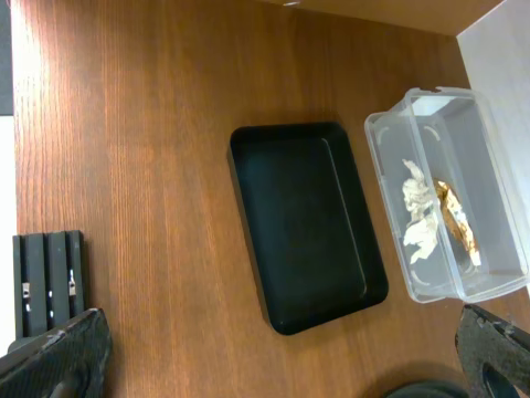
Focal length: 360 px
Prompt: How far is the black tray at (x=314, y=248) from where the picture was taken? Tell me briefly.
Response: Looks like 0.51 m.

Prompt: The black tray at (x=314, y=248) length? Tell me briefly.
Response: Maybe 0.28 m.

